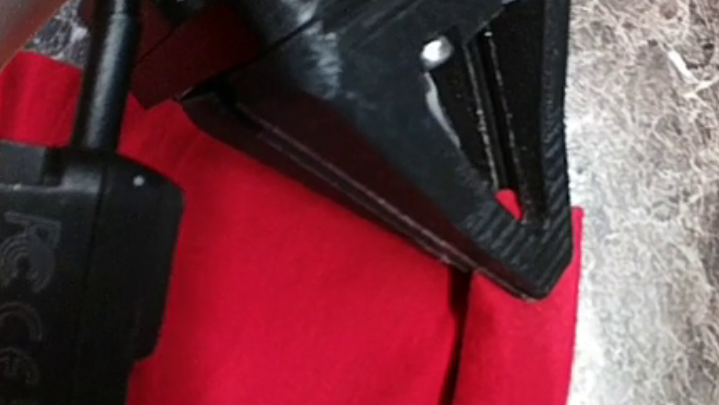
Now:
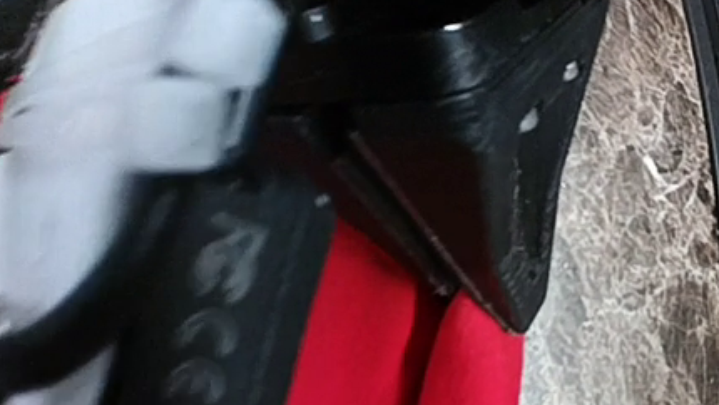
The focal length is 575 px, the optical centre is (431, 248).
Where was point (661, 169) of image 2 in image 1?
[690, 65]
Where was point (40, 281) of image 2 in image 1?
out of view
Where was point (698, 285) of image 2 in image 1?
out of view
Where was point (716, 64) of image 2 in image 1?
out of view
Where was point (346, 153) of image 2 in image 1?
moved
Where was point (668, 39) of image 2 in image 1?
out of view
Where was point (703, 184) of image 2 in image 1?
out of view
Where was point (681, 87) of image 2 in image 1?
out of view
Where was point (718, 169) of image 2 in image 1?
out of view
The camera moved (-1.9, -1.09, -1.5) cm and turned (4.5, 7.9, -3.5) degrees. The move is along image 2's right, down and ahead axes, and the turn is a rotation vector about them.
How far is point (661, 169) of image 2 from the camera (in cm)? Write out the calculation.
Match in image 1: (690, 65)
Lens distortion: too large to triangulate
Estimated depth ≈ 17.7 cm
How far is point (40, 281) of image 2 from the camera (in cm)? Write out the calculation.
Match in image 1: out of view, so can't triangulate
Estimated depth ≈ 3.9 cm
